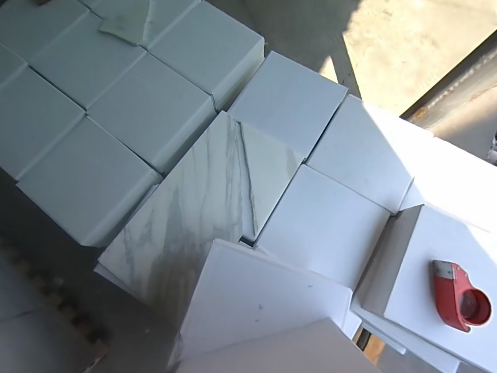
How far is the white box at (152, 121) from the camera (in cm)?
91.9
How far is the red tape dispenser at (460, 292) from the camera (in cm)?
57.8
